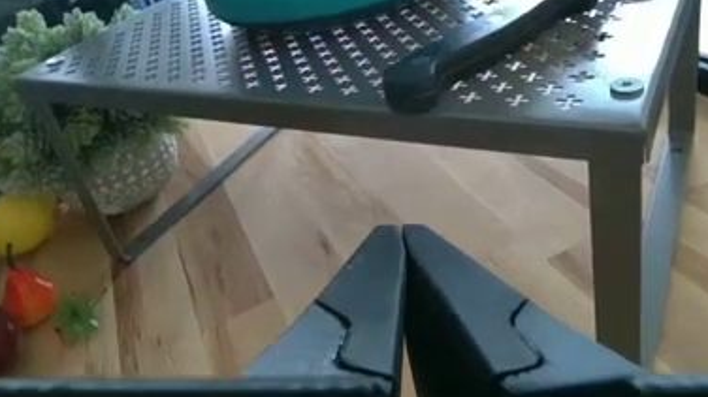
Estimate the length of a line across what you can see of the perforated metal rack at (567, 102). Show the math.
Physical size ≈ 36.9 cm
Edge pixels: (71, 50), (690, 141)
Size in pixels = √((690 − 71)² + (141 − 50)²) = 626 px
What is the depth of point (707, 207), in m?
0.324
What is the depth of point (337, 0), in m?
0.269
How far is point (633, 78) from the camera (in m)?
0.187
